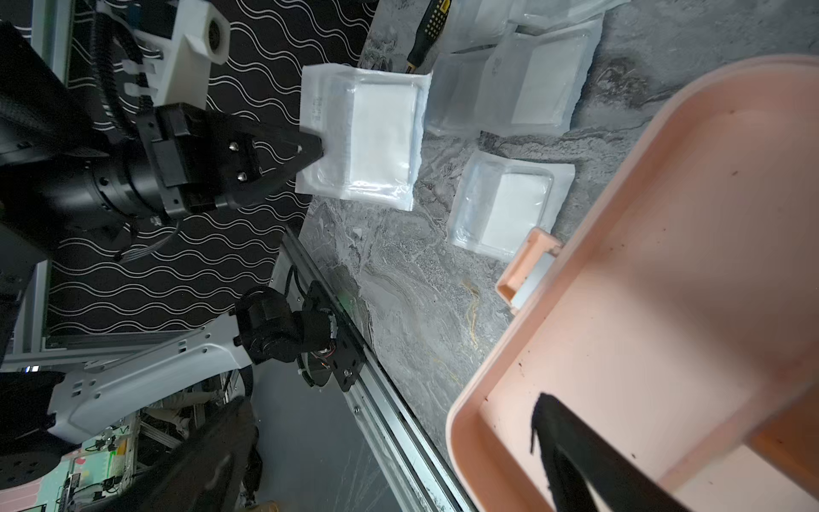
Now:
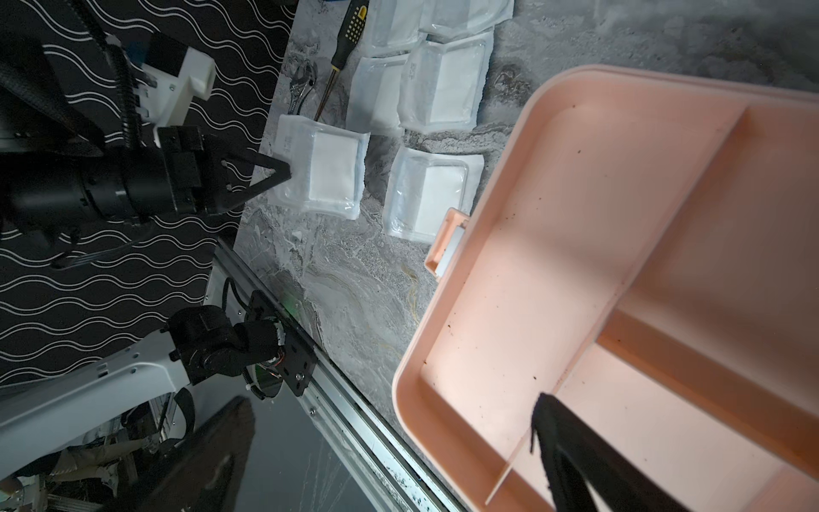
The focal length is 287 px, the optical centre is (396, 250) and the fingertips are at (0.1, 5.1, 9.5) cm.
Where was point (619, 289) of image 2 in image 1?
[788, 371]
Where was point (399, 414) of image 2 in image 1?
[450, 447]
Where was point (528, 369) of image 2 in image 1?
[624, 443]
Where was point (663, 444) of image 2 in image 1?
out of view
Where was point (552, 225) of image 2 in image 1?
[679, 266]
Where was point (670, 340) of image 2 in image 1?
out of view
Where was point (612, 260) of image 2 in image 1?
[778, 327]
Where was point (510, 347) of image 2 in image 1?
[600, 408]
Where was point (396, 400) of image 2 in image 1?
[451, 434]
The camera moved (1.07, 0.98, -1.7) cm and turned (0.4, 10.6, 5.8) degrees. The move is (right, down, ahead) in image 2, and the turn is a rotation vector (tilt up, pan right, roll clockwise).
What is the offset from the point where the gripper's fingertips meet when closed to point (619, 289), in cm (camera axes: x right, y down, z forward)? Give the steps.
In image 1: (788, 371)
Lens distortion: small
Without the rotation = (788, 371) rotated by (-0.4, -10.6, -5.8) degrees = (674, 320)
Disparity in x = 674 − 619 = 55 px
Pixels from centre = 674 − 396 = 278 px
Depth = (focal length × move right − pixels from centre × move ahead) / disparity = (287 × 1.07 − 278 × (-1.7)) / 55 = (307.09 − (-472.6)) / 55 = 779.69 / 55 = 14.2 cm
Right of the camera = (x − centre x) × depth / focal length = (619 − 396) × 14.2 / 287 = 11.0 cm
Down from the camera = (y − centre y) × depth / focal length = (289 − 250) × 14.2 / 287 = 1.9 cm
From the fingertips = (right, down, depth) − fingertips = (11.0, 1.9, 14.2) − (0.1, 5.1, 9.5) = (10.9, -3.2, 4.7) cm
Between the fingers? no
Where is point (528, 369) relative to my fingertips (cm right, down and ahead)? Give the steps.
In image 1: (624, 443)
Lens distortion: small
Without the rotation = (624, 443) rotated by (-0.4, -10.6, -5.8) degrees = (564, 404)
Disparity in x = 564 − 528 = 36 px
Pixels from centre = 564 − 396 = 168 px
Depth = (focal length × move right − pixels from centre × move ahead) / disparity = (287 × 1.07 − 168 × (-1.7)) / 36 = (307.09 − (-285.6)) / 36 = 592.69 / 36 = 16.5 cm
Right of the camera ≈ 7.6 cm
Down from the camera ≈ 6.4 cm
From the fingertips = (right, down, depth) − fingertips = (7.6, 6.4, 16.5) − (0.1, 5.1, 9.5) = (7.5, 1.3, 7.0) cm
Between the fingers? no
